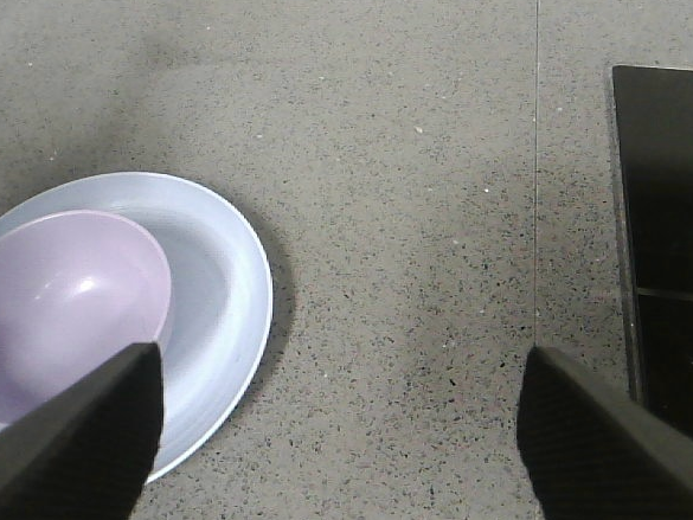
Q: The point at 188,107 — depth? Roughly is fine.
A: Depth: 51cm.
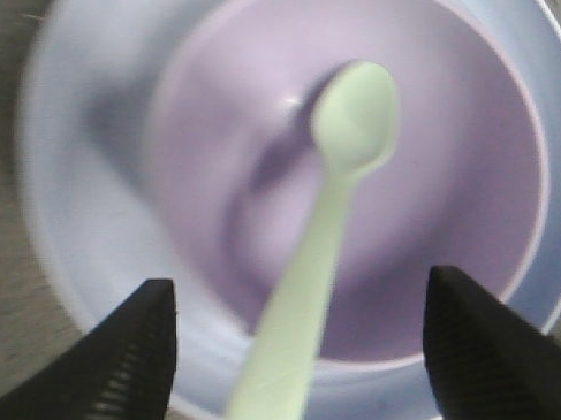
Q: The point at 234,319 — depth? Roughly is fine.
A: Depth: 19cm.
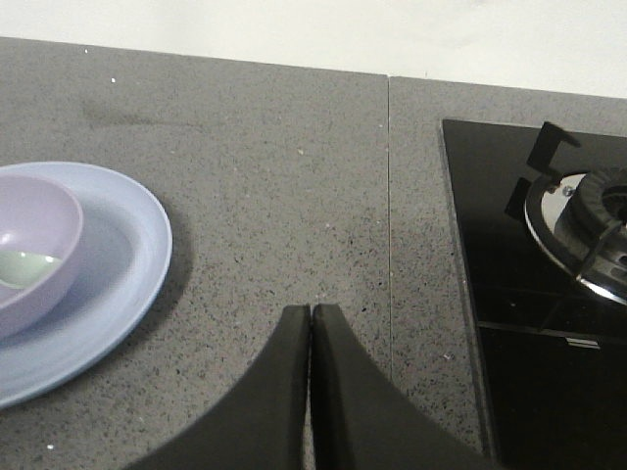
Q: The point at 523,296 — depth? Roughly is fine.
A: Depth: 37cm.
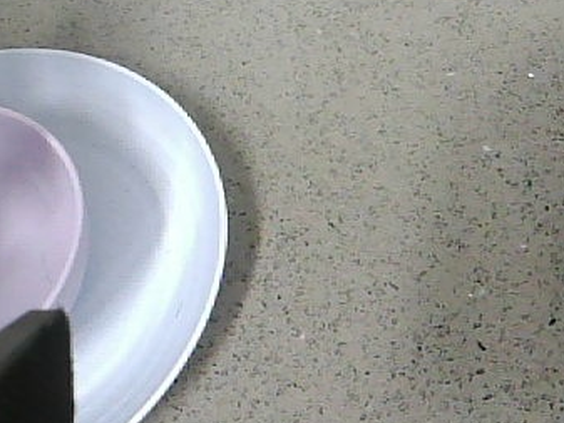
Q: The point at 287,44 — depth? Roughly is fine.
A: Depth: 45cm.
